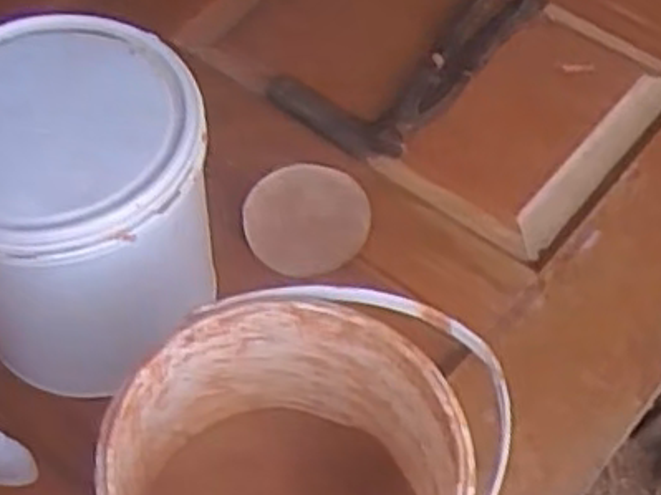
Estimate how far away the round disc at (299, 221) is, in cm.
79.7
